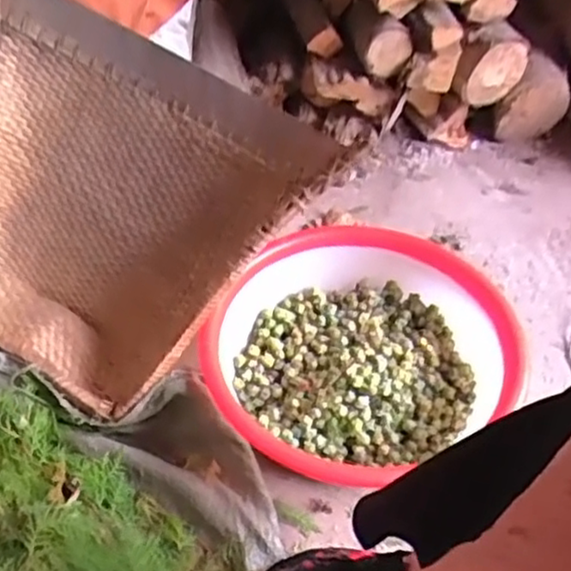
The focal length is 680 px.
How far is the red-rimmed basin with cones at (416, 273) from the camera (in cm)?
82.5
